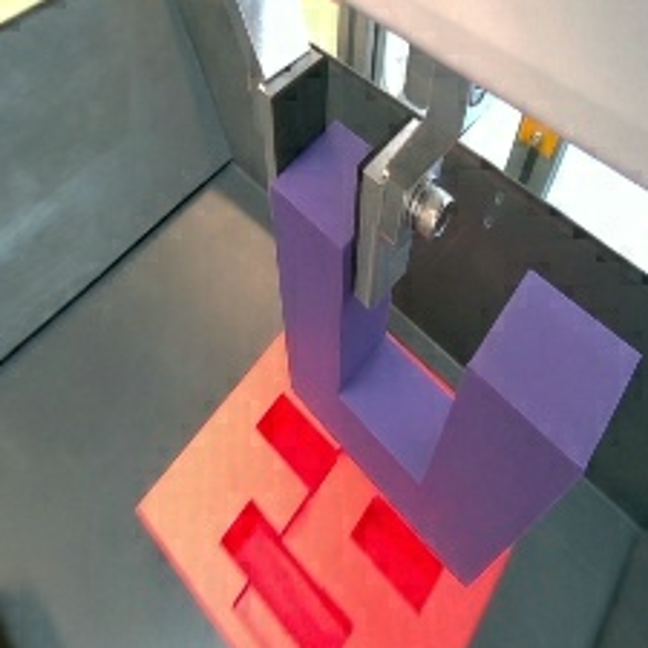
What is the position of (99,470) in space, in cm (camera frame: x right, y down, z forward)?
(-20.8, 10.2, 40.6)

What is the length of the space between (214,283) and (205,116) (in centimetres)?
17.7

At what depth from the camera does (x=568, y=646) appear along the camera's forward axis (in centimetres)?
35.6

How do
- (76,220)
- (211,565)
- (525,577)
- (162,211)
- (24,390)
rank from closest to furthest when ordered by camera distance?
(211,565)
(525,577)
(24,390)
(76,220)
(162,211)

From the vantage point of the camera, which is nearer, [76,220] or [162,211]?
[76,220]

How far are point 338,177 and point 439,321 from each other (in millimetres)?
345

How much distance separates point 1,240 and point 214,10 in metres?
0.291

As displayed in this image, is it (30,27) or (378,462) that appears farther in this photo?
(30,27)

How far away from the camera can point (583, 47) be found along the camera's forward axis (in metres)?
0.062

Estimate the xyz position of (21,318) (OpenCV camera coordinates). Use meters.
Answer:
(-0.318, -0.005, 0.459)

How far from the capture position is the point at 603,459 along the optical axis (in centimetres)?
39.8

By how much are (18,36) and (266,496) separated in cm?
43.6

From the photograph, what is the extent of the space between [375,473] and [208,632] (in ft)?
0.787

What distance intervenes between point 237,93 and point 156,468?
33.0 centimetres

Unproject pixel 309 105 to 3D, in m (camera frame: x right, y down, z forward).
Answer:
(-0.004, -0.050, 0.136)

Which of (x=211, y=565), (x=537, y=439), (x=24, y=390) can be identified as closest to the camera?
(x=537, y=439)

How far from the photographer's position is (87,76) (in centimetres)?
49.1

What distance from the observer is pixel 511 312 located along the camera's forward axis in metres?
0.118

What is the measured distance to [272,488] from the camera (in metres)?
0.350

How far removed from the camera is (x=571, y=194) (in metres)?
0.478

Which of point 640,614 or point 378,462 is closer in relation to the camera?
point 378,462

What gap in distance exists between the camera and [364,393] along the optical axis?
18.1 centimetres

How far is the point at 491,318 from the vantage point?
1.386 ft
